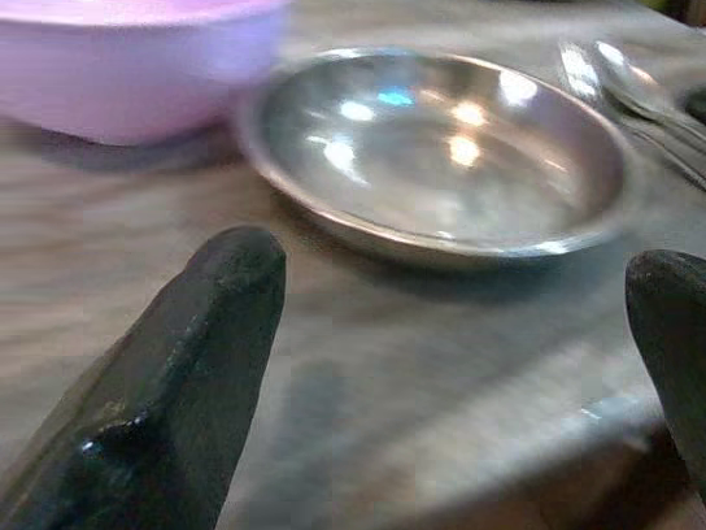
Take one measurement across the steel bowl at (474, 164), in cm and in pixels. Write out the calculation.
Physical size ≈ 15.4 cm
Endpoints: (239, 135), (637, 184)
Size in pixels = √((637 - 239)² + (184 - 135)²) = 401 px
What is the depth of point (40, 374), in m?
0.138
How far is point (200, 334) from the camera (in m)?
0.065
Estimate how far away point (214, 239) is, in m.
0.091
